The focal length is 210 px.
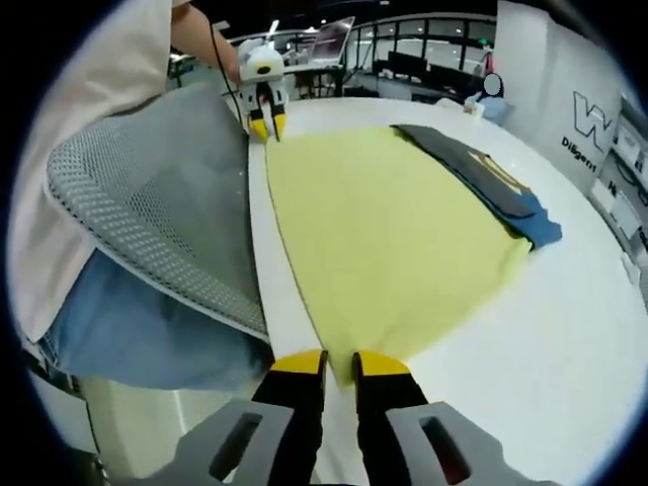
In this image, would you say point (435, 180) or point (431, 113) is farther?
point (431, 113)

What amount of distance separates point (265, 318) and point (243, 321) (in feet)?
0.067

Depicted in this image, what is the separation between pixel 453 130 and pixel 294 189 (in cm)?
51.0

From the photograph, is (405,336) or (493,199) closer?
(405,336)

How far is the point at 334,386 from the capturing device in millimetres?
107

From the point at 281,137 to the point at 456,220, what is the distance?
31.5cm

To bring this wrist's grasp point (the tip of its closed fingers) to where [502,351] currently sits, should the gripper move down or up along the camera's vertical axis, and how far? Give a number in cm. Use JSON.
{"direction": "down", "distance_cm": 2.0}

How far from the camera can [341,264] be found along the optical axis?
0.534 ft

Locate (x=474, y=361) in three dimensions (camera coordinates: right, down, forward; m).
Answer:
(0.096, 0.076, 0.112)

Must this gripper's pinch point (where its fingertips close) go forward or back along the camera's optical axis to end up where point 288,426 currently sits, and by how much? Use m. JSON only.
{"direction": "back", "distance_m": 0.081}

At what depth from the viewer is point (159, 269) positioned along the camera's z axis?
7.6cm

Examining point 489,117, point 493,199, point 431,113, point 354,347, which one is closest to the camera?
point 354,347

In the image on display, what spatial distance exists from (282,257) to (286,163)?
0.163 meters

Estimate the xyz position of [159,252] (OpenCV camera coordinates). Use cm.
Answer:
(-8.6, 0.0, 7.8)

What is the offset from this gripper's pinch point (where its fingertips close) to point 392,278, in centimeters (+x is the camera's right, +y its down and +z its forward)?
(3.1, -3.6, 2.8)

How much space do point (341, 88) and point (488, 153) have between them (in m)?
0.777

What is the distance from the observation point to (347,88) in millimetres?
2272

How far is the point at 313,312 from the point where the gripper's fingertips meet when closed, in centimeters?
3.2

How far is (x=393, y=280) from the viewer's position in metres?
0.155

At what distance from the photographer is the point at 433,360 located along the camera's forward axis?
0.115 metres

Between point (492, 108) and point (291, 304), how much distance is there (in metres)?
2.436

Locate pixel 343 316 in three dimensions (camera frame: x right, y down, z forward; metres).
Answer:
(0.005, 0.042, 0.136)

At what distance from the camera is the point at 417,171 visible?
0.264m

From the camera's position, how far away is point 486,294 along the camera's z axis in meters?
0.145

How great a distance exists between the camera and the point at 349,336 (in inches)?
5.01

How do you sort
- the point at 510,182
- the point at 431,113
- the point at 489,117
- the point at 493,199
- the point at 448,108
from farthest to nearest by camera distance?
1. the point at 489,117
2. the point at 448,108
3. the point at 431,113
4. the point at 510,182
5. the point at 493,199

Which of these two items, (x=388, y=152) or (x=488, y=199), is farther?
(x=388, y=152)
